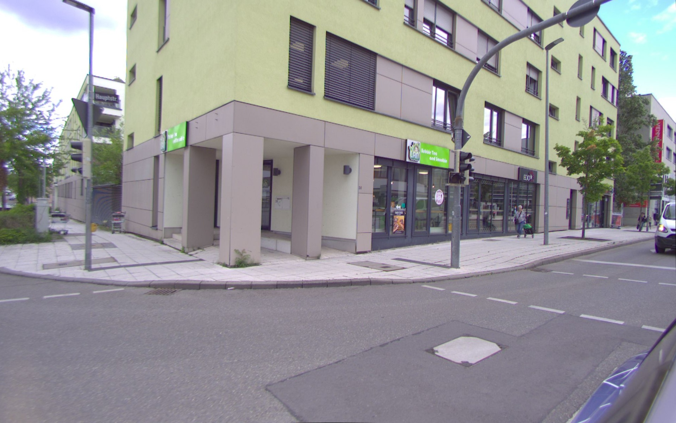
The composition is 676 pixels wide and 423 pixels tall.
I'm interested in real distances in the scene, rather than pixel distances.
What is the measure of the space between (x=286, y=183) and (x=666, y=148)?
184 feet

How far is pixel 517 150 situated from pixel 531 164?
1.85 m

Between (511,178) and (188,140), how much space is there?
15.8m

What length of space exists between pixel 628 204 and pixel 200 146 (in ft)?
165

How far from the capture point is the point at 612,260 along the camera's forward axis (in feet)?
34.7

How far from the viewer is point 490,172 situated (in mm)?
16806

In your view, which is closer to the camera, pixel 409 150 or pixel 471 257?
pixel 471 257

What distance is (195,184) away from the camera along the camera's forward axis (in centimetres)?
1111

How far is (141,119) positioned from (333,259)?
12.1 m

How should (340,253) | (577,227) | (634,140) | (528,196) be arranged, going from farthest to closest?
(634,140) → (577,227) → (528,196) → (340,253)

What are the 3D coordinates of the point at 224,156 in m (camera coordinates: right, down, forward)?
(-2.81, -1.26, 8.98)

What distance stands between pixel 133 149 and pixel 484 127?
18.4m

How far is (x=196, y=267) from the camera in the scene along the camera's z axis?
8.36 meters

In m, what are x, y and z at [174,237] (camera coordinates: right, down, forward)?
(-5.96, 1.07, 13.06)

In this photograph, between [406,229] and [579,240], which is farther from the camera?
[579,240]

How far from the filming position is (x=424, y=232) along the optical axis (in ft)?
45.3

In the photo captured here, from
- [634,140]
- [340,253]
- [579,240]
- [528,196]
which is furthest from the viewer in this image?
[634,140]

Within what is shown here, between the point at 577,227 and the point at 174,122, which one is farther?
the point at 577,227

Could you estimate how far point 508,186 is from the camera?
719 inches

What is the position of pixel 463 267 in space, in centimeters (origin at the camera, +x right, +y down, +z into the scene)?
(337, 148, 903)

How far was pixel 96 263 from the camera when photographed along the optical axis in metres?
8.69

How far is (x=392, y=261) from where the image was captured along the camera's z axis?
9803 millimetres

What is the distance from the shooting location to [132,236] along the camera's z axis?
15529 mm
